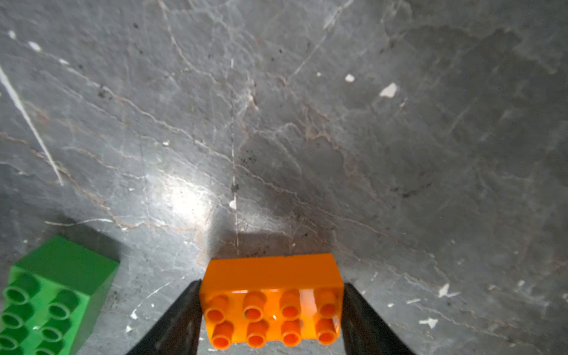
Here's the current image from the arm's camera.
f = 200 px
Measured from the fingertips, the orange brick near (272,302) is one centimetre away.
